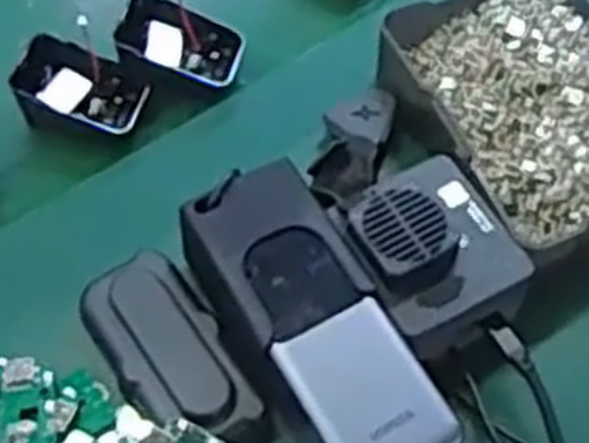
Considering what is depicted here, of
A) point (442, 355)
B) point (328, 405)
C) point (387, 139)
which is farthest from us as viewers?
point (387, 139)

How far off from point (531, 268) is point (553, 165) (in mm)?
65

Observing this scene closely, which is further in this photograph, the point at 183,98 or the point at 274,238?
the point at 183,98

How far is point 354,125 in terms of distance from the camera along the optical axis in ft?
1.894

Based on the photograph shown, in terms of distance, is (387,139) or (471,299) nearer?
(471,299)

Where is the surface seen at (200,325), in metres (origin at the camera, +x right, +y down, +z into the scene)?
(-0.044, 0.048, 0.513)

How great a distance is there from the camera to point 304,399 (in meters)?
0.464

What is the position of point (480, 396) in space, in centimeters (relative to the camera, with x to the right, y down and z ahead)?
(8.7, 8.1, 51.6)

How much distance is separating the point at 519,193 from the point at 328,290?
12.0 cm

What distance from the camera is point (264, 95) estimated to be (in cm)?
62.2

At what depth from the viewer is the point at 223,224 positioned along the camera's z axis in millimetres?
499

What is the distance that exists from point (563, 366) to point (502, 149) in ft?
0.366

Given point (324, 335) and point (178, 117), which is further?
point (178, 117)

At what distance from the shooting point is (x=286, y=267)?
19.23 inches

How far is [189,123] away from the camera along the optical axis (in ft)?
1.991

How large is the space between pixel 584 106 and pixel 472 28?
0.254 ft

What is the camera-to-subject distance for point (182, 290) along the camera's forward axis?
0.526 m

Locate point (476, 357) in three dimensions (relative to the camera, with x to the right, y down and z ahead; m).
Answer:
(0.087, 0.064, 0.529)

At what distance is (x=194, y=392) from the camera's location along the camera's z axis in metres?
0.494

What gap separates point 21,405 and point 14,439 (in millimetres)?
17

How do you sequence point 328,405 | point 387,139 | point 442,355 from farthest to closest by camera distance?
point 387,139 → point 442,355 → point 328,405

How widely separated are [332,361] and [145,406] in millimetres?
89

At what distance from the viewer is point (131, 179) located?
598 millimetres
